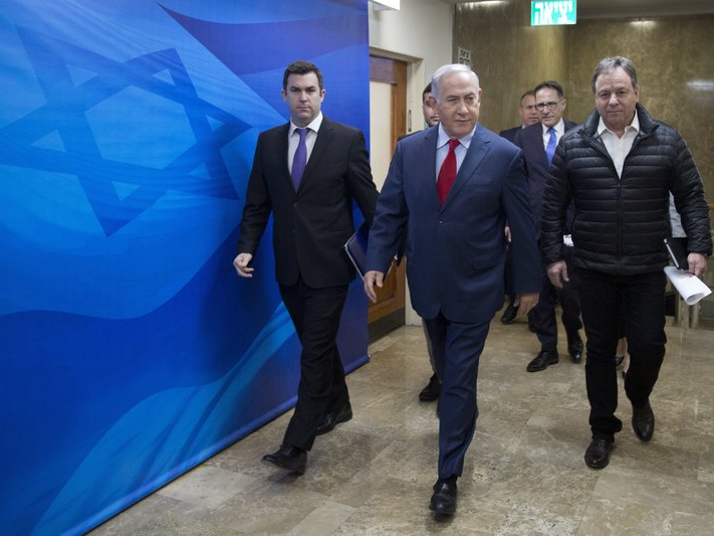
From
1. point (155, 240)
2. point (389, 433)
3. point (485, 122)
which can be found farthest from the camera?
point (485, 122)

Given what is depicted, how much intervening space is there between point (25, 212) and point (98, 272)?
0.41 meters

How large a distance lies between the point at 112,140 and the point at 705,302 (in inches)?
386

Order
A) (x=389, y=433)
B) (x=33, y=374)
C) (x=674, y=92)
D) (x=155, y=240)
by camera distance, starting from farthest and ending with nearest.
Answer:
(x=674, y=92) → (x=389, y=433) → (x=155, y=240) → (x=33, y=374)

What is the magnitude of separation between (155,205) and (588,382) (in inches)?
84.2

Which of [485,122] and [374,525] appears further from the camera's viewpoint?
[485,122]

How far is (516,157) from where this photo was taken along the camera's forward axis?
3.05 meters

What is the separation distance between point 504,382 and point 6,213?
3.21 metres

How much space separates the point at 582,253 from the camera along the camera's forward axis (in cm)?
356

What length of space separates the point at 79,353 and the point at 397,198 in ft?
4.56

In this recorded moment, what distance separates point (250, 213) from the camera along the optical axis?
3.69m

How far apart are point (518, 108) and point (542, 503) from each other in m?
5.77

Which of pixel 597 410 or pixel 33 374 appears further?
pixel 597 410

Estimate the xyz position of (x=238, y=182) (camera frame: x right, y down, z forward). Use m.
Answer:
(-0.58, -0.42, 3.85)

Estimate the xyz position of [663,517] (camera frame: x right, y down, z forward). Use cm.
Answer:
(121, 98, 309)

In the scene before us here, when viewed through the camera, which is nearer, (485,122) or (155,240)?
(155,240)

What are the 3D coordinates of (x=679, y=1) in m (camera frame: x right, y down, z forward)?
(4.28, -3.53, 10.40)

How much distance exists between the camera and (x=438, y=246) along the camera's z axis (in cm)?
309

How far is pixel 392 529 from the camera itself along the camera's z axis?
3029 mm

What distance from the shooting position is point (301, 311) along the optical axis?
12.5 feet

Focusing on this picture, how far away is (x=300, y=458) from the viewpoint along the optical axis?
3510 millimetres

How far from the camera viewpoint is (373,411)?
4364mm

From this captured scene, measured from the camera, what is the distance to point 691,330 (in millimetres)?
6186
